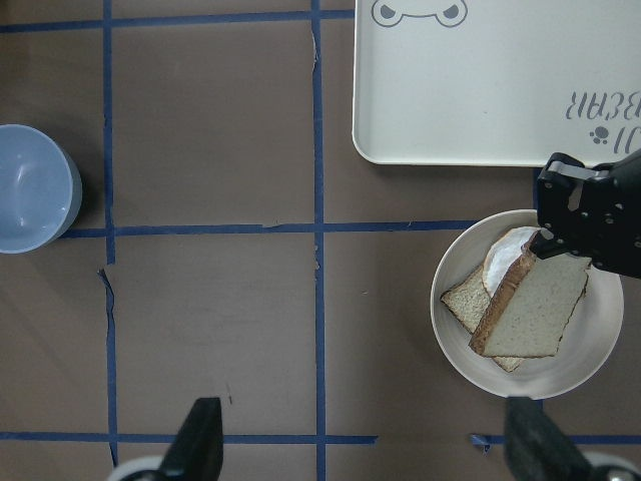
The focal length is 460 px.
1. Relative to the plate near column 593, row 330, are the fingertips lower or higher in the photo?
lower
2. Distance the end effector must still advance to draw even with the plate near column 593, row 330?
about 33.1 centimetres
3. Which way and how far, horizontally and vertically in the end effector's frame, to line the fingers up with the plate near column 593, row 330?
right 27.4 centimetres, then down 7.4 centimetres
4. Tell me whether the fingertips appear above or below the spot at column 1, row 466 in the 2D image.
above
